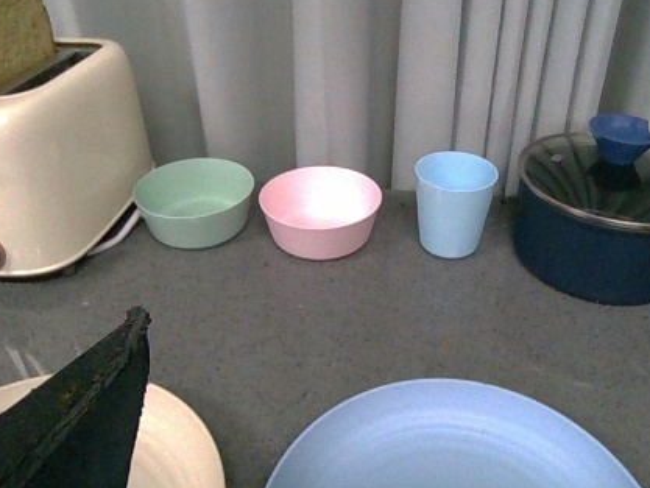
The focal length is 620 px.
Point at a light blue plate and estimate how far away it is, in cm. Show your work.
Position in the image: (466, 480)
Opposite edges: (275, 472), (627, 472)
Size in the image = 627 - 275 = 352 px
True size ~ 20.6 cm
Distance from the camera = focal length * true size / size in the image = 620 * 20.6 / 352 = 36.3 cm
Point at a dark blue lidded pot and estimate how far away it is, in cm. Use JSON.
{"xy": [614, 229], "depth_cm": 49.3}
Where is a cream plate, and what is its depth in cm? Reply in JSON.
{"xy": [186, 480], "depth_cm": 36.5}
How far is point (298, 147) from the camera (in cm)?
69.3
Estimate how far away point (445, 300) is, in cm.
54.0
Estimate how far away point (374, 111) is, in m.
0.68
